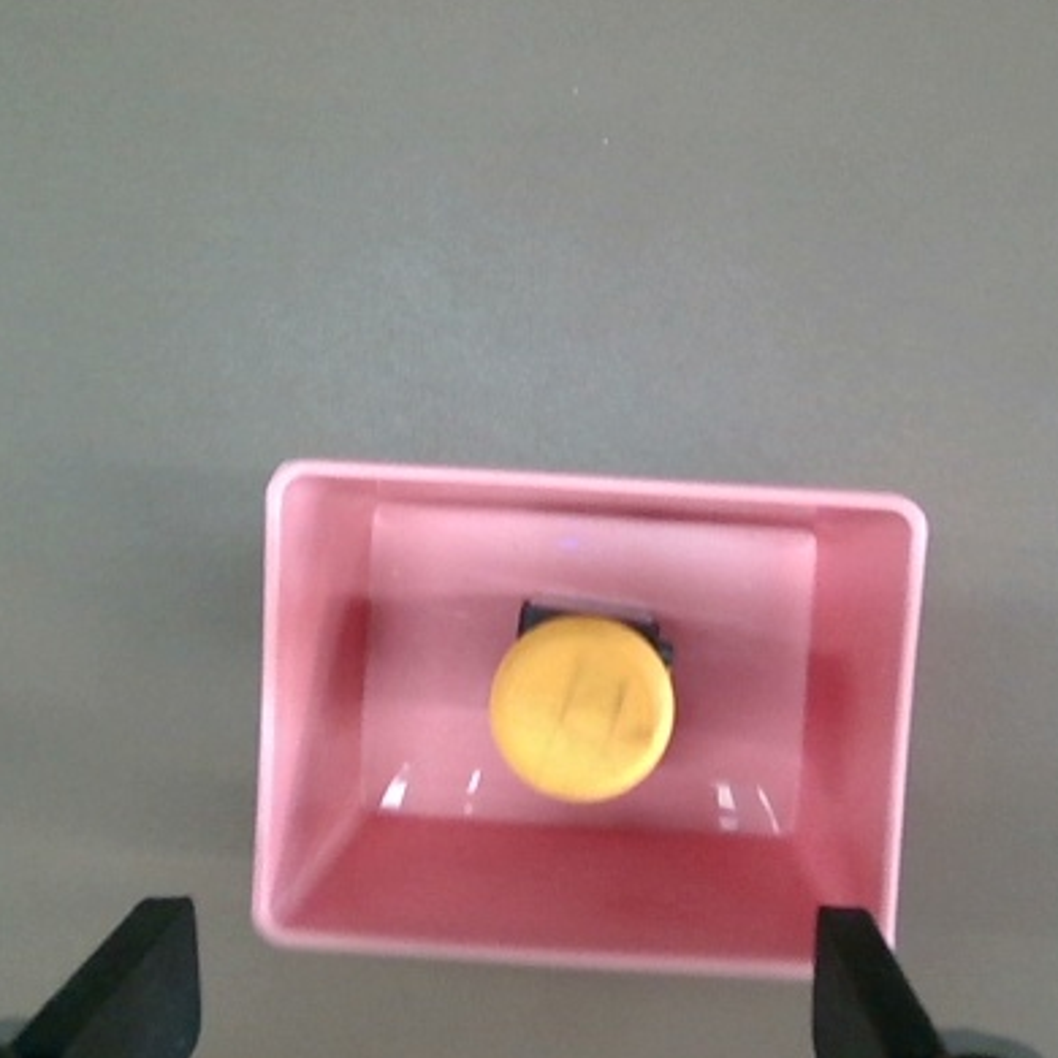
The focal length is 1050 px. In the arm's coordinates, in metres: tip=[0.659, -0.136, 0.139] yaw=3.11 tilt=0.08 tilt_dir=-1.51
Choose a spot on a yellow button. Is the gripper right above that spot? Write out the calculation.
Yellow button: at (581, 706)
Spot straight below the gripper: (546, 741)
Offset right in the image ≈ 0.010 m
Offset up in the image ≈ 0.024 m
Image right, in the arm's axes = (cos(yaw), sin(yaw)) = (cos(3.11), sin(3.11)) = (-1.000, 0.032)
Image up, in the arm's axes = (-sin(yaw), cos(yaw)) = (-0.032, -1.000)
Move = offset right × image right + offset up × image up = 0.010 × (-1.000, 0.032) + 0.024 × (-0.032, -1.000) = (-0.011, -0.024) m
Target = tip + move = (0.659, -0.136) + (-0.011, -0.024) = (0.648, -0.160) m
Length of the move = √((-0.011)² + (-0.024)²) = 0.026 m
Lined up (within 0.02 m)? 0.026 ≥ 0.02, so no
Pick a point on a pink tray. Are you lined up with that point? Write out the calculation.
Pink tray: at (405, 842)
Spot straight below the gripper: (546, 741)
Offset right in the image ≈ -0.038 m
Offset up in the image ≈ -0.024 m
Image right, in the arm's axes = (cos(yaw), sin(yaw)) = (cos(3.11), sin(3.11)) = (-1.000, 0.032)
Image up, in the arm's axes = (-sin(yaw), cos(yaw)) = (-0.032, -1.000)
Move = offset right × image right + offset up × image up = -0.038 × (-1.000, 0.032) + (-0.024) × (-0.032, -1.000) = (0.039, 0.023) m
Target = tip + move = (0.659, -0.136) + (0.039, 0.023) = (0.698, -0.113) m
Length of the move = √(0.039² + 0.023²) = 0.045 m
Lined up (within 0.02 m)? 0.045 ≥ 0.02, so no
